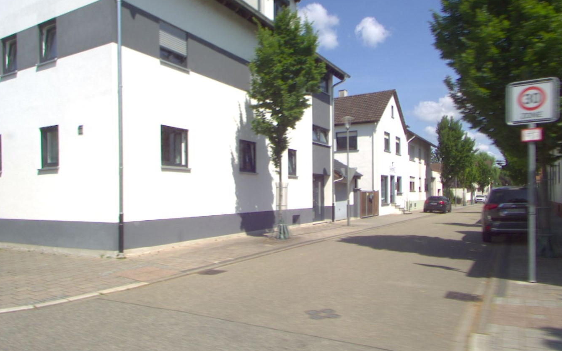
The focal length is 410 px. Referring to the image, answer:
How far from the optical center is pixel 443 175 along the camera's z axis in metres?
44.4

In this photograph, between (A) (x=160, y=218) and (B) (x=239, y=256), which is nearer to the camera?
(B) (x=239, y=256)

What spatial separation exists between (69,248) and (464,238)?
40.9 feet

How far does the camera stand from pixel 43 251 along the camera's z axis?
36.9 ft

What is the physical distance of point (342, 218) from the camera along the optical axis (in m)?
24.2

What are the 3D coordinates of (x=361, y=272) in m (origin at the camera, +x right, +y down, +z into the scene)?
(1.55, 1.81, 7.94)

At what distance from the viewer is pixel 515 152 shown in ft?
29.6

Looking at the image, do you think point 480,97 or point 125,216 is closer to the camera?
point 480,97

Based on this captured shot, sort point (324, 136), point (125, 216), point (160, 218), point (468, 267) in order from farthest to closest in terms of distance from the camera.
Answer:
point (324, 136)
point (160, 218)
point (125, 216)
point (468, 267)

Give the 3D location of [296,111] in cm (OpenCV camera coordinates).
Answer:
(47, -184, 1251)

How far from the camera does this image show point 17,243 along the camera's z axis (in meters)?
12.1

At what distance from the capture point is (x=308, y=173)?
19.6m

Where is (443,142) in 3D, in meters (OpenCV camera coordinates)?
(16.63, -3.19, 43.23)

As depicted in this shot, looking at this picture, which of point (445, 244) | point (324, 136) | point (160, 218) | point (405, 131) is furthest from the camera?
point (405, 131)

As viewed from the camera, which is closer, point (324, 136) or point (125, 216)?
point (125, 216)

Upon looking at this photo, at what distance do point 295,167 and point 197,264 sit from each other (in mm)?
9953

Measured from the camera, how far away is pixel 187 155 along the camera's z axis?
12.4m

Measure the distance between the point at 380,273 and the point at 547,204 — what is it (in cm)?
434

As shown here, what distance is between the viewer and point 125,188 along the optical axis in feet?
33.1

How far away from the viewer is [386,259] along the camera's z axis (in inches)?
371

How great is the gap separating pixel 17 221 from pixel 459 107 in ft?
42.3

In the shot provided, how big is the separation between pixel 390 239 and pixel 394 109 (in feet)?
71.4

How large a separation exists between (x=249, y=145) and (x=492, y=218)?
27.7 ft
